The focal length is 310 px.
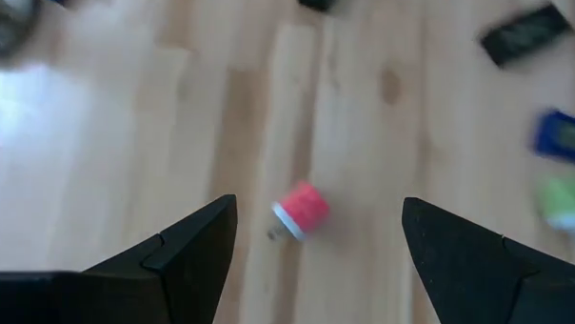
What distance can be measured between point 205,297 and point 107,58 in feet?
1.00

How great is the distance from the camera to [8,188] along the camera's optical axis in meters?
0.28

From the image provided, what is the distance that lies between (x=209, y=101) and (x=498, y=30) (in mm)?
262

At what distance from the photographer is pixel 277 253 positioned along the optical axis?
25.1 centimetres

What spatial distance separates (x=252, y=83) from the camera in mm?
285

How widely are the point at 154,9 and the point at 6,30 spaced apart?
0.14 m

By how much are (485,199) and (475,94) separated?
3.60 inches

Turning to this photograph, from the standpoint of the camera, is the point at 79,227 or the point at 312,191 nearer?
the point at 312,191

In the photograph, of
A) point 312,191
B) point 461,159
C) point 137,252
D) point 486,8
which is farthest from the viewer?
point 486,8

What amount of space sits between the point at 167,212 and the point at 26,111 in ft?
0.58

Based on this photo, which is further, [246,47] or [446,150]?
[246,47]

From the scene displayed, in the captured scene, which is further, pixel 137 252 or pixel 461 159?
pixel 461 159

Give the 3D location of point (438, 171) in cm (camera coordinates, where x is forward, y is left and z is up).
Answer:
(25.4, -12.6, -0.8)

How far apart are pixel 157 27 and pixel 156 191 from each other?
0.537ft

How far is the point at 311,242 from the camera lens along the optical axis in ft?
0.82

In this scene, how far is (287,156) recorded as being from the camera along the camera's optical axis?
0.878 ft

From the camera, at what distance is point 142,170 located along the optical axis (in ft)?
0.90

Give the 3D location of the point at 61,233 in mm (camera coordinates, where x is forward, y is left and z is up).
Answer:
(269, 197, -63)

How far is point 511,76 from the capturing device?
26.6 cm

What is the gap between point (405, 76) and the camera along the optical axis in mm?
274

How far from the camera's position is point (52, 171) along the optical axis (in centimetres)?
28.2

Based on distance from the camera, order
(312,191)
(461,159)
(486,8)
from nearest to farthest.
(312,191) < (461,159) < (486,8)

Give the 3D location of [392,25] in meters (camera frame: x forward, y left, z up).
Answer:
(0.286, -0.099, 0.128)
